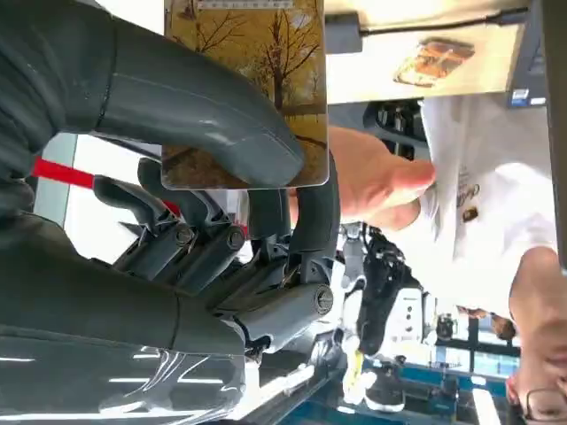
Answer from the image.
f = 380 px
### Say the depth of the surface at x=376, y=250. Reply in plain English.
From the lens, the surface at x=376, y=250 is about 1.991 metres away.

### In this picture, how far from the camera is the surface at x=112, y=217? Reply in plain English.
The surface at x=112, y=217 has a depth from the camera of 3.432 metres.

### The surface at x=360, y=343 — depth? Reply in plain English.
The surface at x=360, y=343 appears at a camera distance of 1.889 metres.

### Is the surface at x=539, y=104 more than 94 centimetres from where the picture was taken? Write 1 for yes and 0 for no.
0

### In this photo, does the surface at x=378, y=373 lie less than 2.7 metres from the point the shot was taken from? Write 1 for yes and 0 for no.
1

